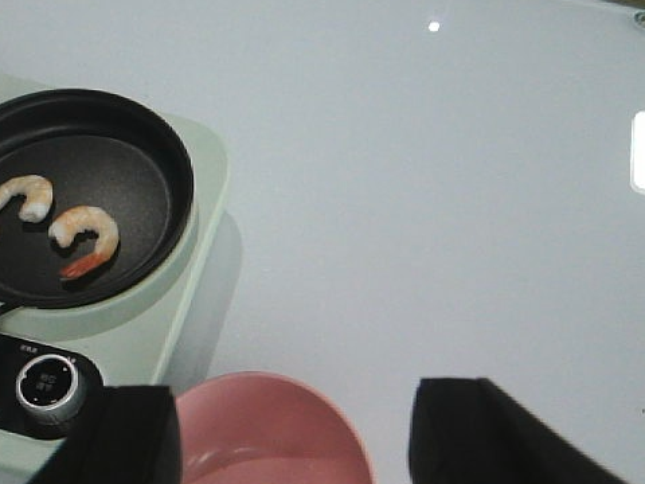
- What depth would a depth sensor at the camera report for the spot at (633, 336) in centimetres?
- It's about 48.9 cm away.
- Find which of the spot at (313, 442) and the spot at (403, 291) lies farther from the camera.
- That's the spot at (403, 291).
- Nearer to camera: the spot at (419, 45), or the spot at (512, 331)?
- The spot at (512, 331), by the look of it.
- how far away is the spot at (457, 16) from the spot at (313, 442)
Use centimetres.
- It's about 45.2 cm.
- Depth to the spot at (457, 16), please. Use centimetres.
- About 65.6 cm from the camera.
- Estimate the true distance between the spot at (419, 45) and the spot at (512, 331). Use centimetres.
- approx 29.3 cm
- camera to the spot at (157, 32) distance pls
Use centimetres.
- Depth: 59.6 cm.
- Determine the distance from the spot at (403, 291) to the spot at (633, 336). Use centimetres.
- Around 16.4 cm, point to point.
